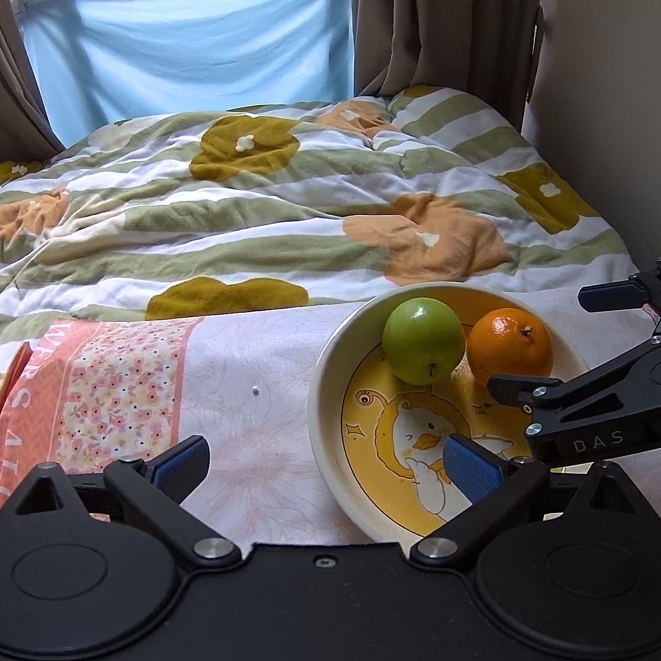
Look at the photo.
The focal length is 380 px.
Input: Straight-line distance, the orange @ (508, 340) to the green apple @ (423, 333) (cm)? Roughly is fine.
Output: about 5cm
Input: Before the grasp: does the green apple fit within a 10cm grip aperture? Yes or no?
Output: yes
Input: The orange — depth (cm)? Roughly is fine.
Output: about 22cm
